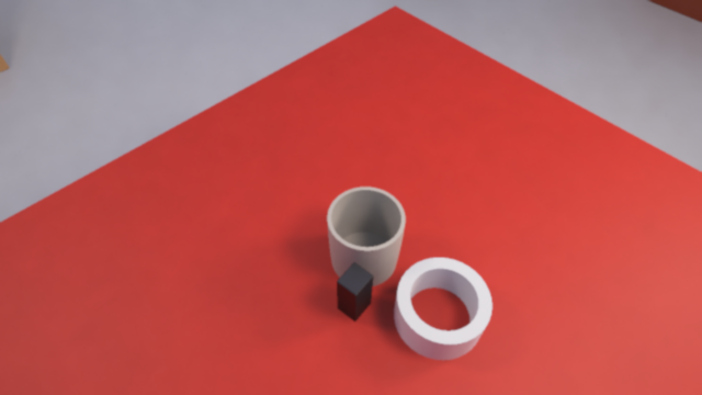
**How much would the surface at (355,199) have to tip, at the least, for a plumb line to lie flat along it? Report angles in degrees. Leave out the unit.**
0

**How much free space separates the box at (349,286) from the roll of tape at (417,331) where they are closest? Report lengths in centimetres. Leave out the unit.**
2.9

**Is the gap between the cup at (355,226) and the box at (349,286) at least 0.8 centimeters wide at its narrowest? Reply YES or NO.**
NO.

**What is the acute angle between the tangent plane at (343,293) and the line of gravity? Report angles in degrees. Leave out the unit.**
1

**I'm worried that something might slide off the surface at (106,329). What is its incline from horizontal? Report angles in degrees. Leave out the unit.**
0

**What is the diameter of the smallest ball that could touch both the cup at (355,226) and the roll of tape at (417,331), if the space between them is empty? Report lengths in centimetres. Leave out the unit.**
2.2

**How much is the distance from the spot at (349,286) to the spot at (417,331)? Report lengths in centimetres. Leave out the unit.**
8.6

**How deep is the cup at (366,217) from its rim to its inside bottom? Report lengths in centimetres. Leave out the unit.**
8.7

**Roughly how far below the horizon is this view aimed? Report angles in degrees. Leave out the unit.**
52

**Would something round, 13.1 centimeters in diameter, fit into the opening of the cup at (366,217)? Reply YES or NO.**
NO.

